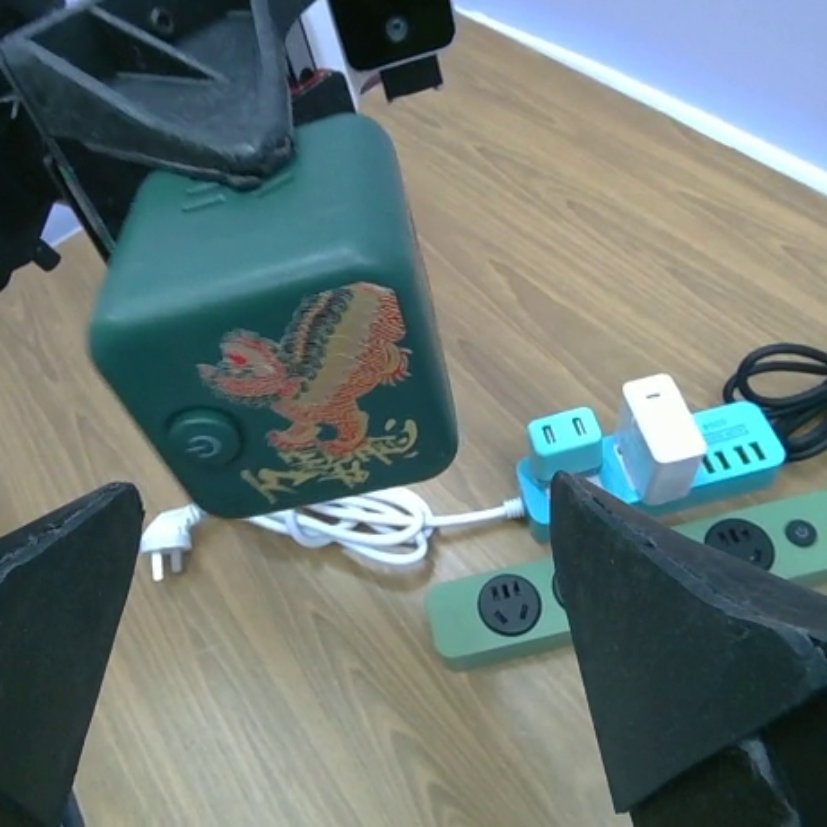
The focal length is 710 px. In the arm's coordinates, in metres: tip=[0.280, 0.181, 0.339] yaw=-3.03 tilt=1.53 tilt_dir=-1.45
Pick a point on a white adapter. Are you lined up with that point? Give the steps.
White adapter: pixel (661, 442)
Where the gripper would land if lowered straight down: (343, 493)
Gap right in the picture ≈ 0.125 m
Gap up in the picture ≈ 0.142 m
Picture right, in the arm's axes = (cos(yaw), sin(yaw)) = (cos(-3.03), sin(-3.03)) = (-0.994, -0.111)
Picture up, in the arm's axes = (-sin(yaw), cos(yaw)) = (0.111, -0.994)
Move = gap right · picture right + gap up · picture up = 0.125 · (-0.994, -0.111) + 0.142 · (0.111, -0.994) = (-0.108, -0.155) m
New position = tip + move = (0.280, 0.181) + (-0.108, -0.155) = (0.172, 0.026) m
Length of the move = √((-0.108)² + (-0.155)²) = 0.189 m
Lined up (within 0.02 m)? 0.189 ≥ 0.02, so no
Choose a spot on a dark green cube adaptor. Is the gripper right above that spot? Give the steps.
Dark green cube adaptor: pixel (266, 341)
Where the gripper would land if lowered straight down: (343, 493)
Gap right in the picture ≈ -0.003 m
Gap up in the picture ≈ 0.004 m
Picture right, in the arm's axes = (cos(yaw), sin(yaw)) = (cos(-3.03), sin(-3.03)) = (-0.994, -0.111)
Picture up, in the arm's axes = (-sin(yaw), cos(yaw)) = (0.111, -0.994)
Move = gap right · picture right + gap up · picture up = -0.003 · (-0.994, -0.111) + 0.004 · (0.111, -0.994) = (0.003, -0.004) m
New position = tip + move = (0.280, 0.181) + (0.003, -0.004) = (0.283, 0.177) m
Length of the move = √(0.003² + (-0.004)²) = 0.005 m
Lined up (within 0.02 m)? 0.005 < 0.02, so yes
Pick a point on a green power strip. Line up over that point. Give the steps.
Green power strip: pixel (497, 616)
Where the gripper would land if lowered straight down: (343, 493)
Gap right in the picture ≈ 0.025 m
Gap up in the picture ≈ 0.076 m (measured in the arm's xy plane; from this camera angle, the point appears below the landing spot)
Picture right, in the arm's axes = (cos(yaw), sin(yaw)) = (cos(-3.03), sin(-3.03)) = (-0.994, -0.111)
Picture up, in the arm's axes = (-sin(yaw), cos(yaw)) = (0.111, -0.994)
Move = gap right · picture right + gap up · picture up = 0.025 · (-0.994, -0.111) + 0.076 · (0.111, -0.994) = (-0.016, -0.078) m
New position = tip + move = (0.280, 0.181) + (-0.016, -0.078) = (0.264, 0.103) m
Length of the move = √((-0.016)² + (-0.078)²) = 0.080 m
Lined up to begin with (within 0.02 m)? 0.080 ≥ 0.02, so no
